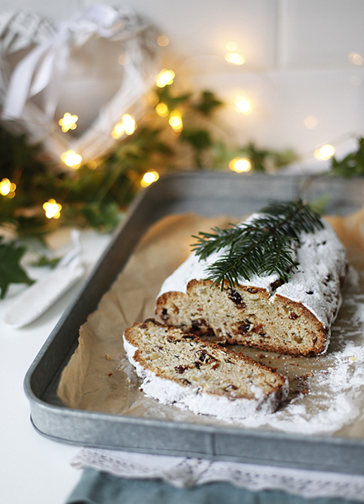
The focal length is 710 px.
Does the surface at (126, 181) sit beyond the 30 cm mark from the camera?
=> yes
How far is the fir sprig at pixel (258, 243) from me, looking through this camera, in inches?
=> 20.4 in
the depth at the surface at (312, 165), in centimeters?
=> 70.8 cm
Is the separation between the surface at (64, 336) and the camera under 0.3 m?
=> no
